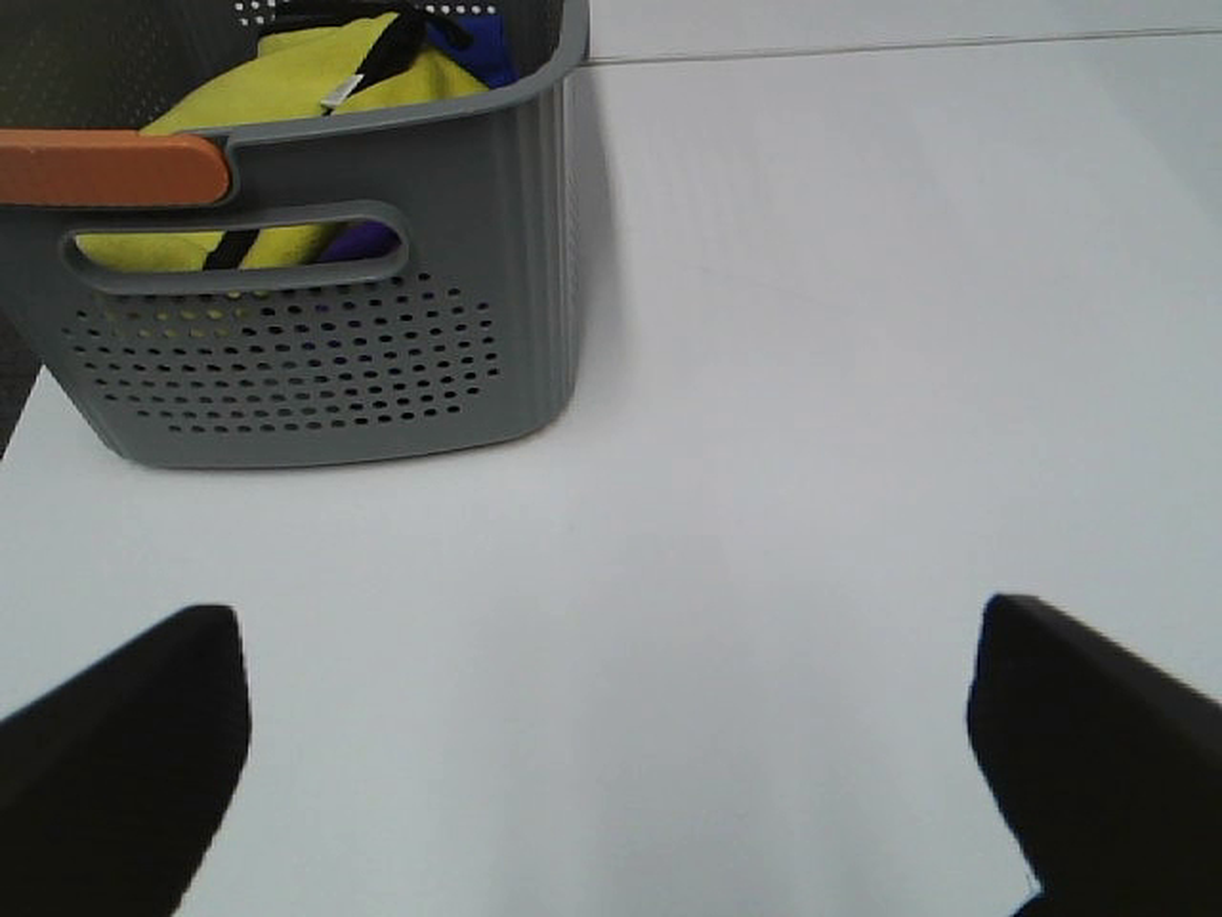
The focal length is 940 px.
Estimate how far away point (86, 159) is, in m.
0.280
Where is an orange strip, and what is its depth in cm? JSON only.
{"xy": [105, 170], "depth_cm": 28.3}
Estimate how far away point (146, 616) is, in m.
0.380
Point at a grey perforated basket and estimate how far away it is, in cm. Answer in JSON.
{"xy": [327, 344], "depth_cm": 36.4}
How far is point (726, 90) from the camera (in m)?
0.622
